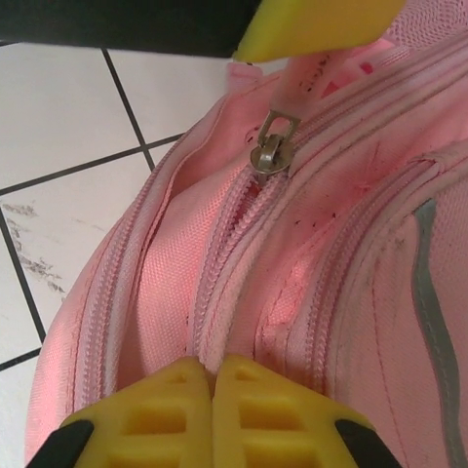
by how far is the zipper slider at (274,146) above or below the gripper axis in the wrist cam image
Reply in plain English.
1.9 in up in the wrist view.

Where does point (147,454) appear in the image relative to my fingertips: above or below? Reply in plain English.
Point (147,454) appears below the fingertips in the image.

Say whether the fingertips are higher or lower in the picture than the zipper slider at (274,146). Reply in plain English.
The fingertips are lower in the picture.

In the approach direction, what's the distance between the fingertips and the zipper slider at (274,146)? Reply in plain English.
1.4 in more.

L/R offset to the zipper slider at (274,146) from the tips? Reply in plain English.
Just about 0.7 in to the right.

